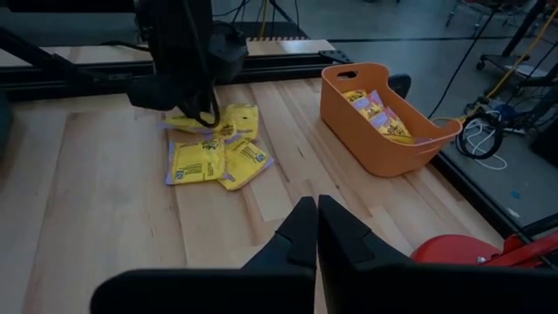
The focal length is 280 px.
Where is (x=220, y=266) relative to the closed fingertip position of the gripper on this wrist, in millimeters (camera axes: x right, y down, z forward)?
(-74, 94, 184)

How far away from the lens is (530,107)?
2.291 metres

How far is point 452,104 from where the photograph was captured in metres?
2.297

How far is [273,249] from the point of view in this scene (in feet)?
0.214

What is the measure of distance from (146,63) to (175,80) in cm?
22.8

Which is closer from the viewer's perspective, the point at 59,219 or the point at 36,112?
the point at 59,219

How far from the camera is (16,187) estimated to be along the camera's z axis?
32.6 cm

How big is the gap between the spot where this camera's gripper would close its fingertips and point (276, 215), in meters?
0.244

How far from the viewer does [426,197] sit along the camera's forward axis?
15.74 inches

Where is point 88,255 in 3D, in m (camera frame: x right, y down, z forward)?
(-0.195, 0.098, 0.283)

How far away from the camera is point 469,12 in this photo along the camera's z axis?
377.0 centimetres

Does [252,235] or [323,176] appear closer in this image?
[252,235]

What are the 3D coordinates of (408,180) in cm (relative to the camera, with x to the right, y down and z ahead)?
(18.9, 3.3, 41.9)

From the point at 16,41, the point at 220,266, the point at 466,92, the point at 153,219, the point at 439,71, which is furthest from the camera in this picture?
the point at 439,71

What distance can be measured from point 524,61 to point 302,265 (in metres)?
3.629

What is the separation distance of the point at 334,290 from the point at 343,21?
3.829 metres

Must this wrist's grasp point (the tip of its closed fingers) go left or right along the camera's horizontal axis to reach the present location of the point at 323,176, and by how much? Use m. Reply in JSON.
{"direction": "right", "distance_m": 0.050}

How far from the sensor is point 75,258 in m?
0.279

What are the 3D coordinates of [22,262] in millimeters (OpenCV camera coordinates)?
(-251, 100, 271)

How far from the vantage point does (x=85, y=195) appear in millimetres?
330

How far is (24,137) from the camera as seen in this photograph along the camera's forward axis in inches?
15.03

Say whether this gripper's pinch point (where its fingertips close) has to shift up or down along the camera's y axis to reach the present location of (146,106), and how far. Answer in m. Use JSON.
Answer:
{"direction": "up", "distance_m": 0.080}

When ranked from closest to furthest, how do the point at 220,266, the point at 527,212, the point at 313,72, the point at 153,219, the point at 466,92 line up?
the point at 220,266 → the point at 153,219 → the point at 313,72 → the point at 527,212 → the point at 466,92

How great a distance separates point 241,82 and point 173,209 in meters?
0.305

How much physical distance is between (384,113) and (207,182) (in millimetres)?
305

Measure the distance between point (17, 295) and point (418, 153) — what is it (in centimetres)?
45.5
